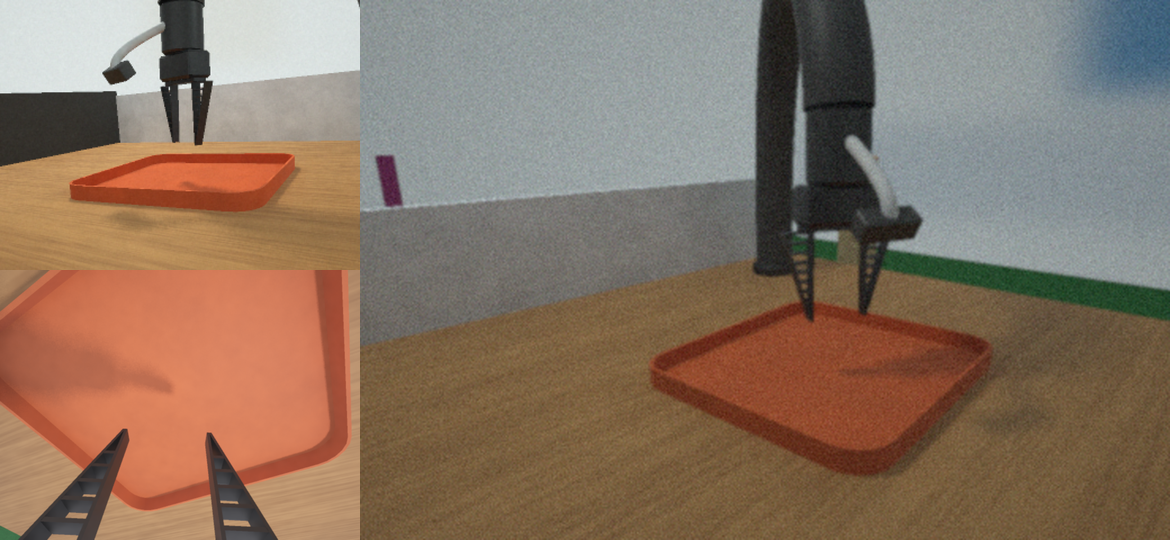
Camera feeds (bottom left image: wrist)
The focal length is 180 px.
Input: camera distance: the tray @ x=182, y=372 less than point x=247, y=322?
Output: no
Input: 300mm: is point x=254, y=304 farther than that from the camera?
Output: no
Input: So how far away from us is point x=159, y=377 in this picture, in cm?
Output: 18.2cm
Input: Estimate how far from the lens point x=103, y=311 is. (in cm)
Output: 15.0cm
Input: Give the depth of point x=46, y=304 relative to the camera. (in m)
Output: 0.148m
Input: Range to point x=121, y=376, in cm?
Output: 18.1cm
